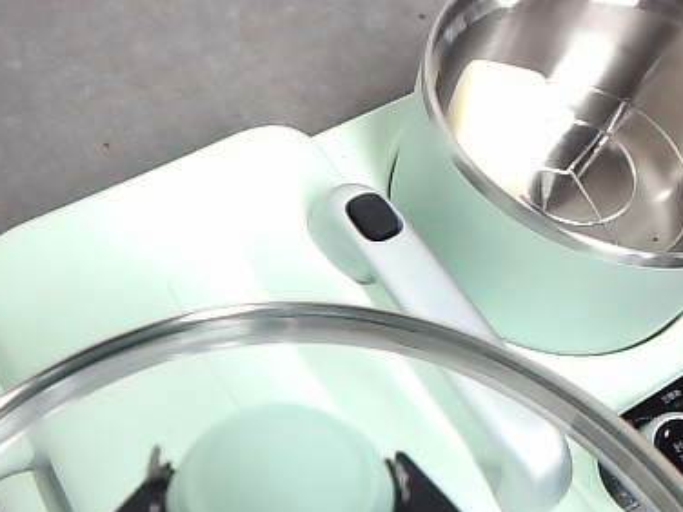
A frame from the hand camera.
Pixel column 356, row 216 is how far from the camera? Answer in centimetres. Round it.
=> 31 centimetres or so.
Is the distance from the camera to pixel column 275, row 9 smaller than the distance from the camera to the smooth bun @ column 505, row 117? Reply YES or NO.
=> NO
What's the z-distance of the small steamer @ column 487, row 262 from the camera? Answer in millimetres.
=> The camera is 335 millimetres from the small steamer @ column 487, row 262.
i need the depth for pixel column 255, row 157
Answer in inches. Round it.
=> About 14 inches.
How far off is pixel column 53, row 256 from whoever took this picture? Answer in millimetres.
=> Roughly 329 millimetres.
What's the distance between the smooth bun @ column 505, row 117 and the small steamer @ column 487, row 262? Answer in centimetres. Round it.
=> About 7 centimetres, straight-line.
